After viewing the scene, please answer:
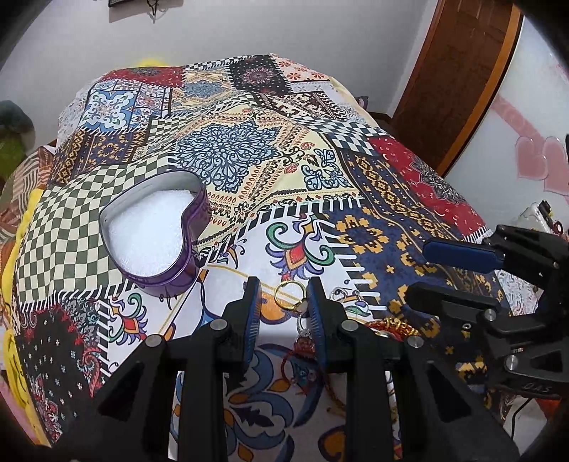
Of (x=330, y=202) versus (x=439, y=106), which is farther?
(x=439, y=106)

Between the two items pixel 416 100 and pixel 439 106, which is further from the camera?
pixel 416 100

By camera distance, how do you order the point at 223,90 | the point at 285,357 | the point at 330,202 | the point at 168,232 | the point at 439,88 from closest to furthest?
the point at 285,357
the point at 168,232
the point at 330,202
the point at 223,90
the point at 439,88

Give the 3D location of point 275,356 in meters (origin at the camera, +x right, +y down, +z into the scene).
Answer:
(-0.005, 0.066, 0.100)

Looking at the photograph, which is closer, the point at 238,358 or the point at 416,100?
the point at 238,358

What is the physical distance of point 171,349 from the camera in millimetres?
64

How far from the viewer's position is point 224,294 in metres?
0.122

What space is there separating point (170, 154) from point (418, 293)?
0.259 meters

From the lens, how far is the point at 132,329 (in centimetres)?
12.0

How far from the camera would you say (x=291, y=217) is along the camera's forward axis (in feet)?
0.507

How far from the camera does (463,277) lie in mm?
138

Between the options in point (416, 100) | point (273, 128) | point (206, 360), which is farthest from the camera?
point (416, 100)

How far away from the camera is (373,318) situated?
11.5 centimetres

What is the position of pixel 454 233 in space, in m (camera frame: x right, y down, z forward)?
(0.178, 0.005, 0.180)

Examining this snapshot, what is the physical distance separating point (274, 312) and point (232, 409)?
0.197ft

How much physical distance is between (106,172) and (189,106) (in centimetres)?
26.2

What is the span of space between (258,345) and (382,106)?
7.412 ft

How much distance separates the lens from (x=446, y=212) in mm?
209

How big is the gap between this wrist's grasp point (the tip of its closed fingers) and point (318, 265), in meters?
0.025

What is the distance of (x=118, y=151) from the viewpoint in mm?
255

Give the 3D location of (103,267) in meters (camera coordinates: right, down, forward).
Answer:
(-0.164, 0.034, 0.144)

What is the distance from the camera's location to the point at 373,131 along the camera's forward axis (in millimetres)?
311

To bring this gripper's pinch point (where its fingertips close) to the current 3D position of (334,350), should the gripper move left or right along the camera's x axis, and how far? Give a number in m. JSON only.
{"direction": "right", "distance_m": 0.018}

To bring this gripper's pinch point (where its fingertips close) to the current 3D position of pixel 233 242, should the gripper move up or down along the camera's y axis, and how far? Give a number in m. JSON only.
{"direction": "up", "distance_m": 0.025}

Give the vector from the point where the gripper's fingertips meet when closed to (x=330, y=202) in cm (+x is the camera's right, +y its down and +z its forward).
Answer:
(3.7, -5.6, 4.4)

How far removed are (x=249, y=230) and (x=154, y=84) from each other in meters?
0.532

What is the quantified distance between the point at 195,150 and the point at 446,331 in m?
0.279
